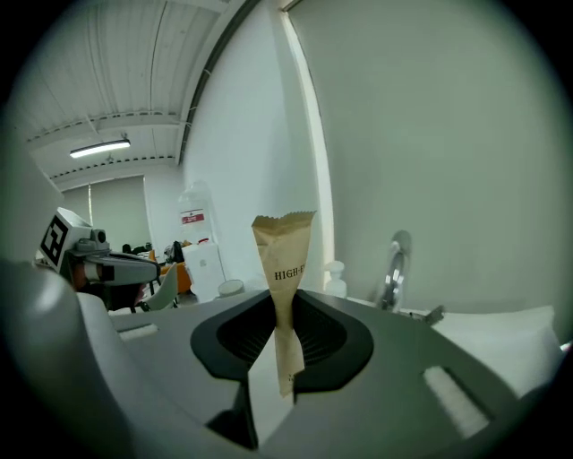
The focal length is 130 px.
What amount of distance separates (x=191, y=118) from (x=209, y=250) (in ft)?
7.262

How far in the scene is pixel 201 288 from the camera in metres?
1.004

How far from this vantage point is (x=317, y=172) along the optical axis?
448mm

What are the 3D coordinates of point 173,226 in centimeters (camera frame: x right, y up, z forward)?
(-299.0, -3.2, 293.6)

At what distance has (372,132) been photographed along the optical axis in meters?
0.325

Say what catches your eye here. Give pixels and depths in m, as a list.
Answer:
- tan paper wrapper (284,246): 0.089 m

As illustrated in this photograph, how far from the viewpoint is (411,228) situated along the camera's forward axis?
0.995ft

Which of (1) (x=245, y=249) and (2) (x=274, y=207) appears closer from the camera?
(2) (x=274, y=207)

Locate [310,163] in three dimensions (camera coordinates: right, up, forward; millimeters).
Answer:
(78, 205, 423)

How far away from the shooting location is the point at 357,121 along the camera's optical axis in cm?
34.5

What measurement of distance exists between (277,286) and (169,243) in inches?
163.52

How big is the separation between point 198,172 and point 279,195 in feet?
4.752

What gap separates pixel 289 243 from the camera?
89 millimetres

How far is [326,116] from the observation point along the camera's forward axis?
1.347 feet

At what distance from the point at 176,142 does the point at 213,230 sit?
97.56 inches

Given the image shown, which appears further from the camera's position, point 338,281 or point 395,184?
point 395,184

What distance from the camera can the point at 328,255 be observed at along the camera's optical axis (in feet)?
1.604

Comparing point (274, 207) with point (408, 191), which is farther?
point (274, 207)
